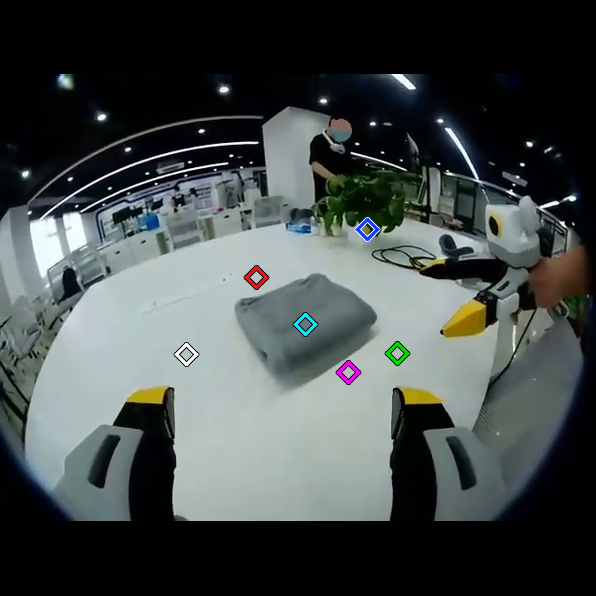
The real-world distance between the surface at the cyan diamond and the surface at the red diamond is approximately 0.275m.
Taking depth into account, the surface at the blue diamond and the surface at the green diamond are 0.512m apart.
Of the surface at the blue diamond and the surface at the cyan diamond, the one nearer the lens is the surface at the cyan diamond.
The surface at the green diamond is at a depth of 0.260m.
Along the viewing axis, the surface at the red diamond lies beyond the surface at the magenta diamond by 0.267m.
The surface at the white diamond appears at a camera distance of 0.282m.
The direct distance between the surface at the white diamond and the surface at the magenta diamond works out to 0.250m.
